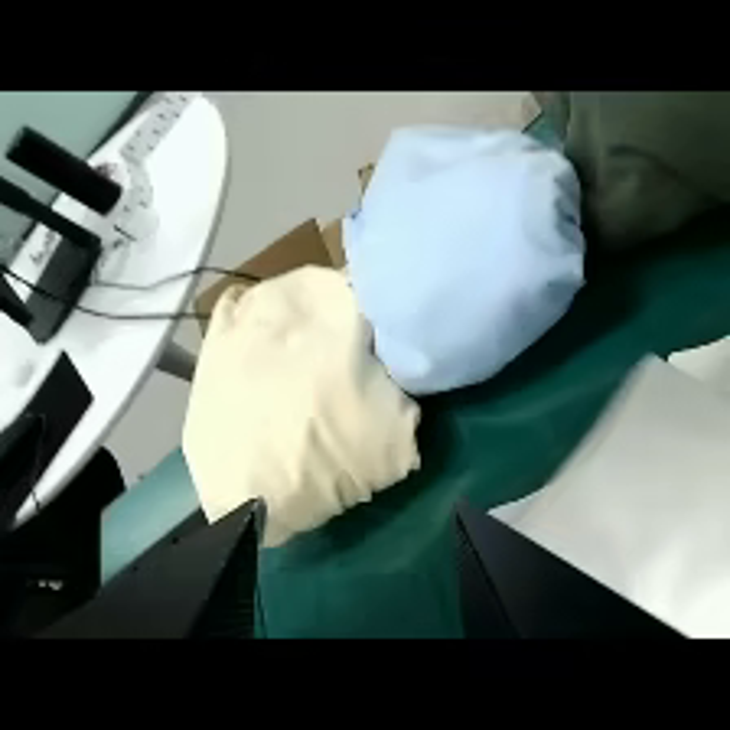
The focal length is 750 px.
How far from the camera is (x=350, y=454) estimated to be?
454 millimetres

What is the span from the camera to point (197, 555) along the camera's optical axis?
133 mm

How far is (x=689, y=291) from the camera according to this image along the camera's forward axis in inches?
15.98

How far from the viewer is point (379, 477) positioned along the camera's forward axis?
0.455m

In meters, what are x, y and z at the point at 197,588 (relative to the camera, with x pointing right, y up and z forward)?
(-0.019, -0.029, 0.120)

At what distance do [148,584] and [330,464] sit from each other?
33.8 cm

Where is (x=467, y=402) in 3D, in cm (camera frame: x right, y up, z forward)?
(9.5, 0.2, 47.0)

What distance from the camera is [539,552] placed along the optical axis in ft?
0.438

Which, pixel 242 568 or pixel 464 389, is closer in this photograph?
pixel 242 568

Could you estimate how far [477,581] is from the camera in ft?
0.486

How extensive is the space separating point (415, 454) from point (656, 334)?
15.0cm

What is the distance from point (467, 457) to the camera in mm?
449

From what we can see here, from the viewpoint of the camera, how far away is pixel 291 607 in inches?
19.47

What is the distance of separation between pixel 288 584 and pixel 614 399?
0.795ft

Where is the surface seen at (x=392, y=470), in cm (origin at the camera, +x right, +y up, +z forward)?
(4.6, -4.0, 45.4)

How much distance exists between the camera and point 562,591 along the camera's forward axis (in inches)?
4.59

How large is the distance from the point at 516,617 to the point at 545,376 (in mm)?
338

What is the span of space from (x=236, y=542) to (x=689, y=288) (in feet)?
1.168

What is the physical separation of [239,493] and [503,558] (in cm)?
35.6
